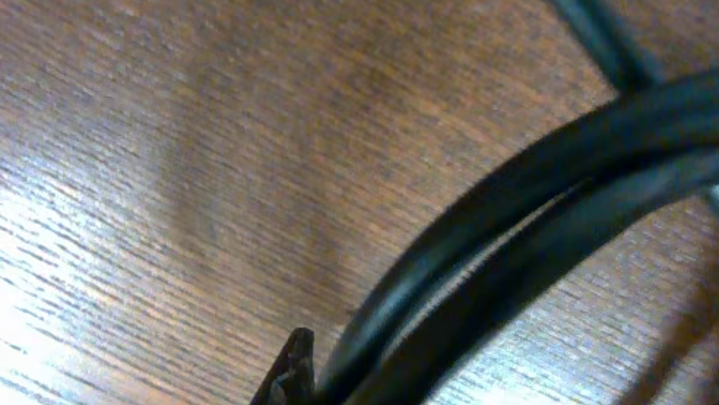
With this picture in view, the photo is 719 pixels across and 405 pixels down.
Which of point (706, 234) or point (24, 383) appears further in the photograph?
point (24, 383)

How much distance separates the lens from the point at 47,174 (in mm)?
105

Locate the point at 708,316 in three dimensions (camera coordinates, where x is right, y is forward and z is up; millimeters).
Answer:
(74, 105, -24)

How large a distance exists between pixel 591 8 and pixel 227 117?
0.075 metres

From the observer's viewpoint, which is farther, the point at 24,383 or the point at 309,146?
the point at 24,383

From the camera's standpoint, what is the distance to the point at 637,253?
0.336 feet

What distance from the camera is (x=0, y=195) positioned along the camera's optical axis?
0.353ft

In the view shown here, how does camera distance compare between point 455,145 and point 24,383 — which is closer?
point 455,145

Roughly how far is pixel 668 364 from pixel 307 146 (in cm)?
9.3

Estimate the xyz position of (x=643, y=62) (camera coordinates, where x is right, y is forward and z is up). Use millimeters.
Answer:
(54, 92, 27)

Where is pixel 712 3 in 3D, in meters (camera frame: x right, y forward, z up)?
(0.065, 0.089, 0.037)

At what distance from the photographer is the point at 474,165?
0.327 ft

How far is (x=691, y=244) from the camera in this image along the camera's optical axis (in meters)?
0.101

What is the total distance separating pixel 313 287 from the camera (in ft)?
0.357

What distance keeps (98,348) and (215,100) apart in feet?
0.231

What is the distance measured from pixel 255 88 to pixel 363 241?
4.0cm

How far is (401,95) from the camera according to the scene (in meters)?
0.097

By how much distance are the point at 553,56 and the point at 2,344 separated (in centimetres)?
14.8

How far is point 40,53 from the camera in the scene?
0.099m

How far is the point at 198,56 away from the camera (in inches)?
3.81
